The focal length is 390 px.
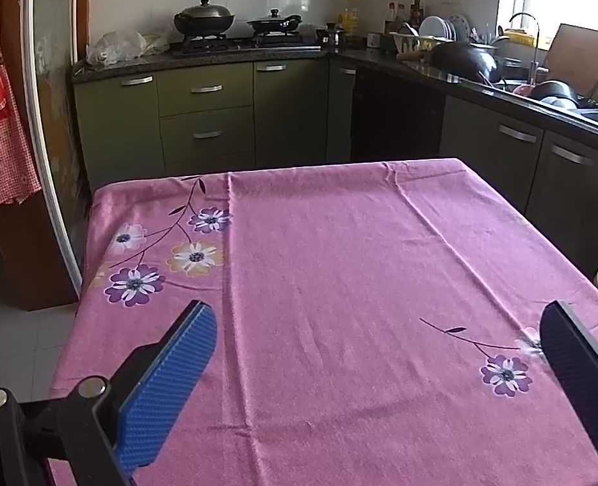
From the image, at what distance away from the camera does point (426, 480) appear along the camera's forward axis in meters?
0.23

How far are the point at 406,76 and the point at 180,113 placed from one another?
1.04m

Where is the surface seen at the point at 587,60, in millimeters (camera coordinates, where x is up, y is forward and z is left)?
(634, 1001, -1000)

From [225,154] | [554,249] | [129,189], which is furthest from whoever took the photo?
[225,154]

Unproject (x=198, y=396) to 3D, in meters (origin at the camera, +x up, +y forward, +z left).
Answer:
(-0.126, 0.302, 0.087)

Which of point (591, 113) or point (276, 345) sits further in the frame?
point (591, 113)

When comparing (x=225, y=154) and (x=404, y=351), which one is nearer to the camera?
(x=404, y=351)

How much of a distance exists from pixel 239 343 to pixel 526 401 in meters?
0.26

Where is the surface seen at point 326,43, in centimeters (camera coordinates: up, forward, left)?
(108.1, 195.8, -12.1)

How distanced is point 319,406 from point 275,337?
0.09 metres

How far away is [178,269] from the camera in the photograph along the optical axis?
0.45 meters

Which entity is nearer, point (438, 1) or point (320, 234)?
point (320, 234)

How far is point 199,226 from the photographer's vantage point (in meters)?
0.53

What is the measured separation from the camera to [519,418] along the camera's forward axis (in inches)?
10.21

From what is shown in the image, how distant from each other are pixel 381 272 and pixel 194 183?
322mm

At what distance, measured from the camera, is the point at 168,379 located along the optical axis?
0.300 feet

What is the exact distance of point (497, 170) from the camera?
1021 mm

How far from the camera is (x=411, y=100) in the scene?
1.31 m

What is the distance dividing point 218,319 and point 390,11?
213.1 centimetres

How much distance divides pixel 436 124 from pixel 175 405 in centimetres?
130.3

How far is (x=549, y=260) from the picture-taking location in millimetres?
434

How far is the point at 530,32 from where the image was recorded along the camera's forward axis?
1.28 m

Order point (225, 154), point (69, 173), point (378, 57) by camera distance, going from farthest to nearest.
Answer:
point (225, 154) → point (378, 57) → point (69, 173)
